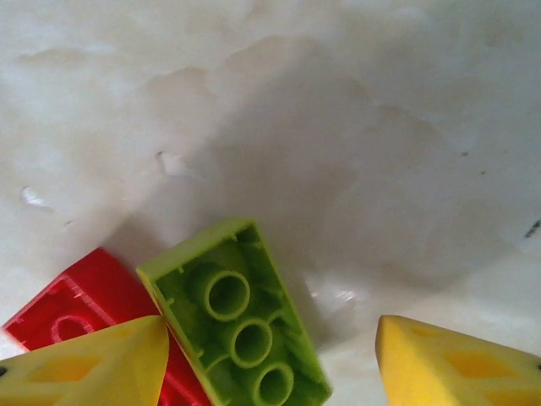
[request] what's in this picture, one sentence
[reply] A wrist camera view of two yellow gripper fingers open over a light surface, with a green and a red toy brick near the left finger.
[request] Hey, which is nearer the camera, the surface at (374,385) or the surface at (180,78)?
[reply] surface at (180,78)
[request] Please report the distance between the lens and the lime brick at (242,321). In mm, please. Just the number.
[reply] 96
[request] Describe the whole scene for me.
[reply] A lime green plastic toy brick and a red one lie next to each other on a pale, glossy, mottled surface, with the green one's hollow underside facing the camera. Two yellow gripper fingers come in from the lower left and lower right, and the left one overlaps the red brick in view. A soft shadow falls across the surface.
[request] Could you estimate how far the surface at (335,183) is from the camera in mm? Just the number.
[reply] 104
